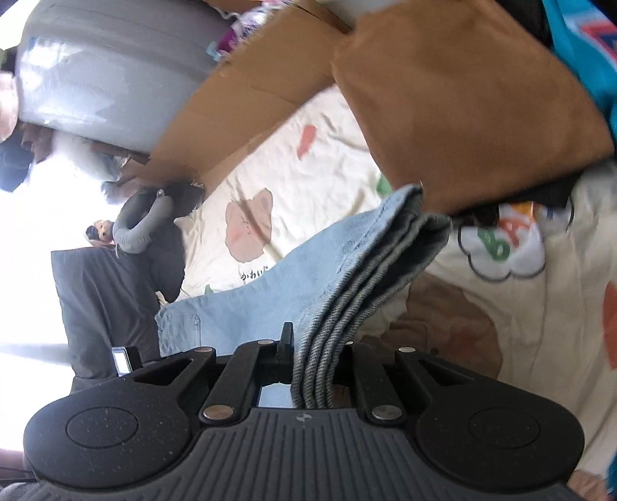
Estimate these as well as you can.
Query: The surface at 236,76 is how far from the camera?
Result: approximately 19.3 in
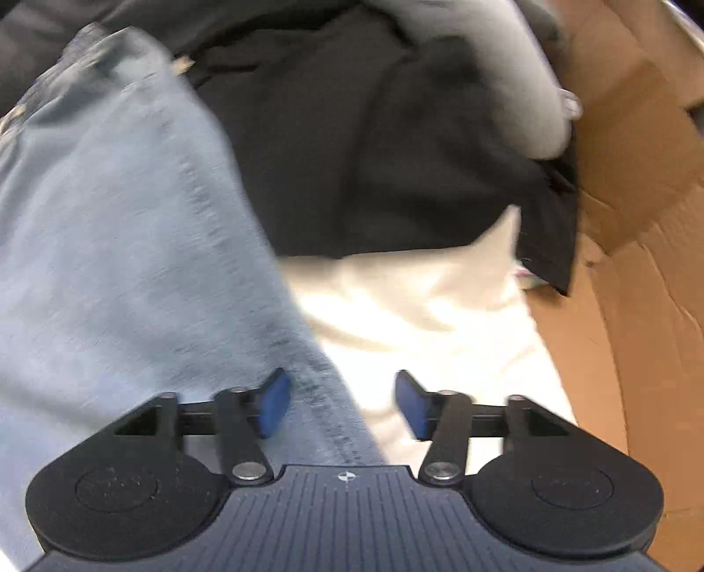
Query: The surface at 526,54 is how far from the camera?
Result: approximately 5.8 in
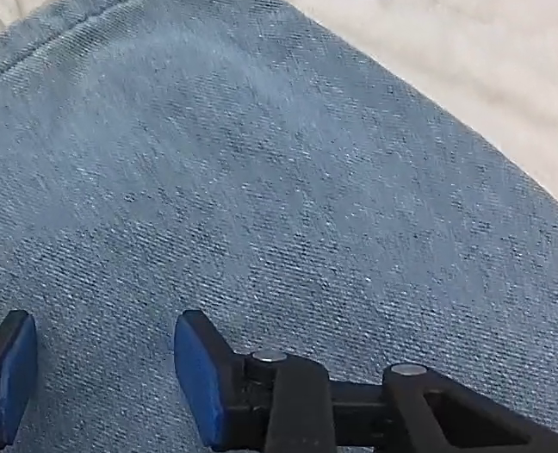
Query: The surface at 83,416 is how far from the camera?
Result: approximately 5.9 in
